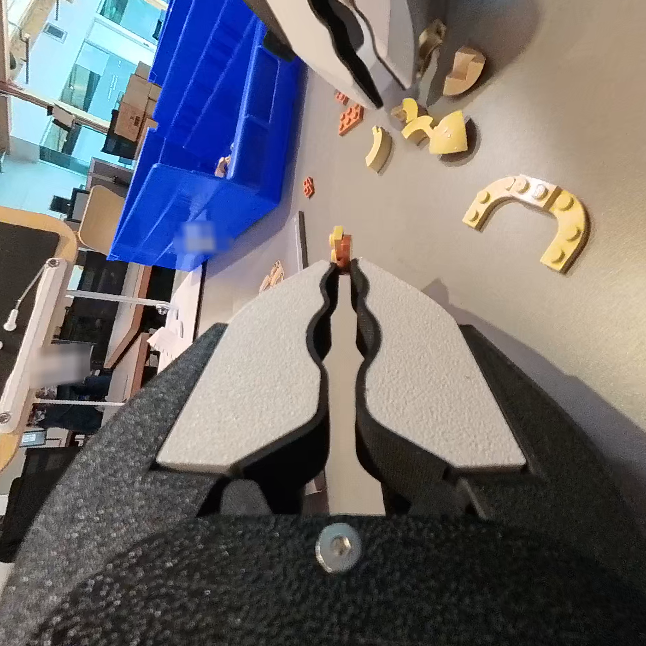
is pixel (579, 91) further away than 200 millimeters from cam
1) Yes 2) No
2) No

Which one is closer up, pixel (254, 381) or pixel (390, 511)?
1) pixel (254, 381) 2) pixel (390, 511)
1) pixel (254, 381)

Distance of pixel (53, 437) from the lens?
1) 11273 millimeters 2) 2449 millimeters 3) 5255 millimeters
3) 5255 millimeters

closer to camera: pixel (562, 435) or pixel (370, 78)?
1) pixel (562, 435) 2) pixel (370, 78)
1) pixel (562, 435)

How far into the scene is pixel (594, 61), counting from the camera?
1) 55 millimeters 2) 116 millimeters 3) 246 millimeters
2) 116 millimeters

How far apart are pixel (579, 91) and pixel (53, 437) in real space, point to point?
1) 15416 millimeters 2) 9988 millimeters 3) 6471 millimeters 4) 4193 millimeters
3) 6471 millimeters

